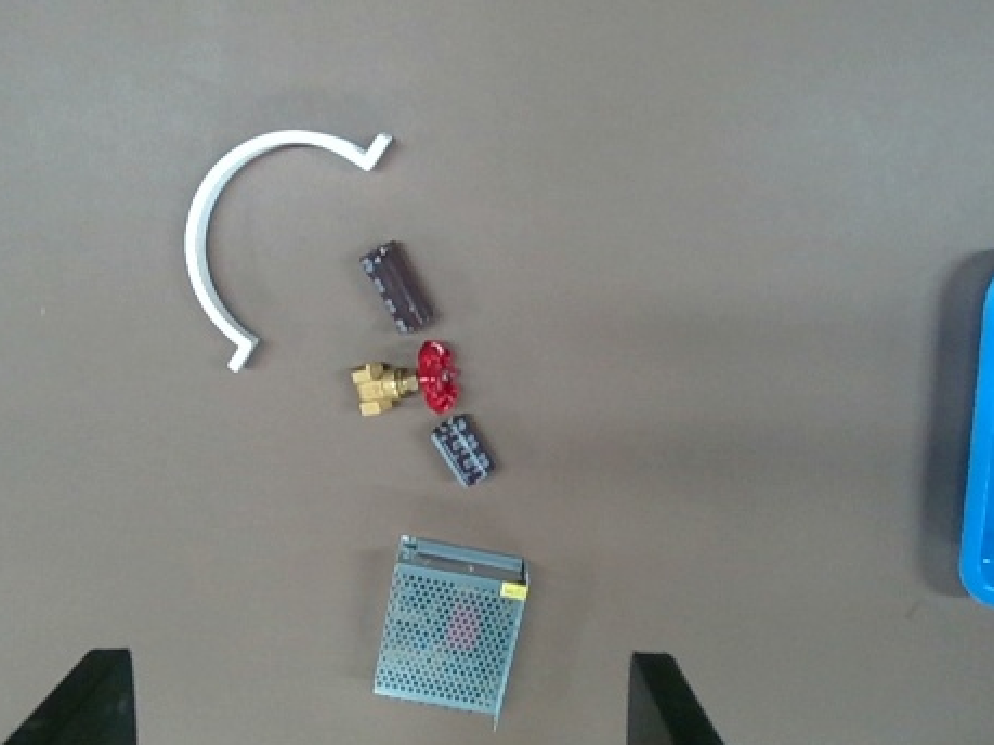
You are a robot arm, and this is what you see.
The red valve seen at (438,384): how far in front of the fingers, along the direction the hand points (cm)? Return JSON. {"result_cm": 42.3}
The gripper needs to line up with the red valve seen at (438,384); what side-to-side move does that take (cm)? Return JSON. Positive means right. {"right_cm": 1.3}
